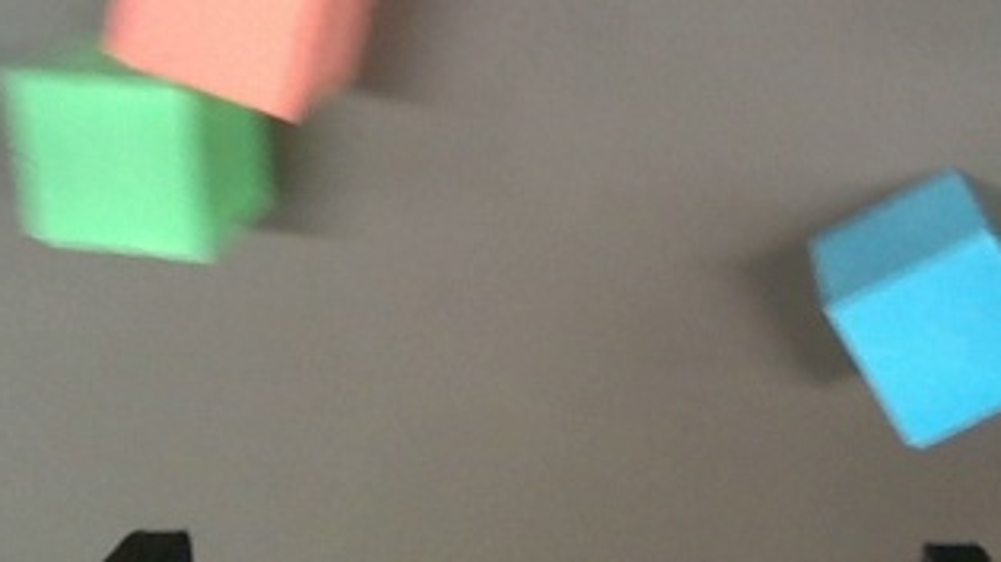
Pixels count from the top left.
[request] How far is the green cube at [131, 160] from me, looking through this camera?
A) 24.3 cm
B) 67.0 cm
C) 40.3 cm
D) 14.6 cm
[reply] C
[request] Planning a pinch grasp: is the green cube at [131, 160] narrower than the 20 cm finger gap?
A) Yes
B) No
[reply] A
